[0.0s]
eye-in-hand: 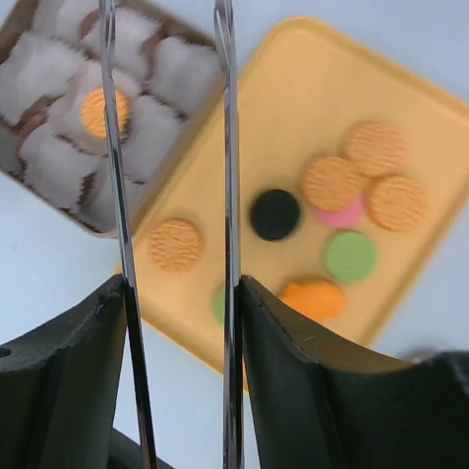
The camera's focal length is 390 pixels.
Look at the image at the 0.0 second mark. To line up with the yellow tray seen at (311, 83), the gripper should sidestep right.
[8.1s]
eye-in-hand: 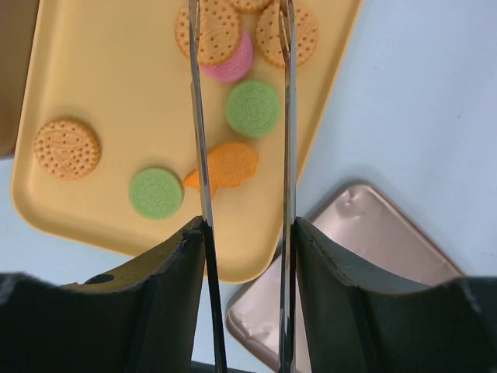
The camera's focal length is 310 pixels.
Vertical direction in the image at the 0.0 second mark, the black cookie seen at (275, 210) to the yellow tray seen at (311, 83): up.
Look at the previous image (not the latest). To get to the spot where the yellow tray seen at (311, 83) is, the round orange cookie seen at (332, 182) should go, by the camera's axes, 1.1 cm left, 9.2 cm up and 2.1 cm forward.
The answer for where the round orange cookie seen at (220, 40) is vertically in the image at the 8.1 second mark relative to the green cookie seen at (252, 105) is up.
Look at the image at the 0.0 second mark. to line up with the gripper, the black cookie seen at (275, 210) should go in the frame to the left.
